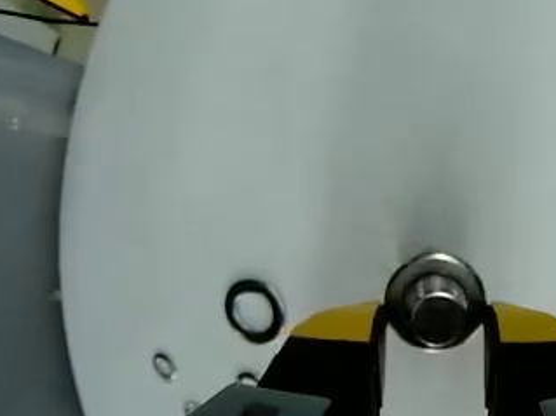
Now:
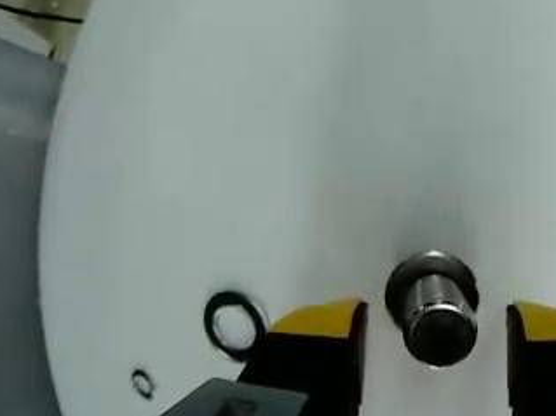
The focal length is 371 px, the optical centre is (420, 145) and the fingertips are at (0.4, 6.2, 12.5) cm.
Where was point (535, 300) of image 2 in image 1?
[515, 301]
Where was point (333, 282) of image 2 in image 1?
[344, 274]
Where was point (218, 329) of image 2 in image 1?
[237, 314]
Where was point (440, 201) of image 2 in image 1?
[438, 202]
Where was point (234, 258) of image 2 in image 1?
[251, 249]
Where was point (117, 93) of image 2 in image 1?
[135, 97]
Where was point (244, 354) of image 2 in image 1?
[262, 339]
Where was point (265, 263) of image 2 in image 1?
[278, 253]
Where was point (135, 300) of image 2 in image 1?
[157, 288]
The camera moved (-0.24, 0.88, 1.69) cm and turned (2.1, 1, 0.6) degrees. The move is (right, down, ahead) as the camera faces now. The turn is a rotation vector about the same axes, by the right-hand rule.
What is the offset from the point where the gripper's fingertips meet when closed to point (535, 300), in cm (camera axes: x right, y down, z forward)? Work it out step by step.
In image 1: (515, 301)
Lens distortion: too large to triangulate
Depth by eye ≈ 14.3 cm
Right of the camera ≈ 4.9 cm
Down from the camera ≈ 6.6 cm
From the fingertips = (right, down, depth) − fingertips = (4.9, 6.6, 14.3) − (0.4, 6.2, 12.5) = (4.5, 0.4, 1.8) cm
Would closing now pinch that exact spot? no
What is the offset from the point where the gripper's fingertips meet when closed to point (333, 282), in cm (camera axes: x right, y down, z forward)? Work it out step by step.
In image 1: (344, 274)
Lens distortion: too large to triangulate
Depth by eye ≈ 14.6 cm
Right of the camera ≈ -3.7 cm
Down from the camera ≈ 5.8 cm
From the fingertips = (right, down, depth) − fingertips = (-3.7, 5.8, 14.6) − (0.4, 6.2, 12.5) = (-4.1, -0.4, 2.1) cm
Would closing now pinch that exact spot? no
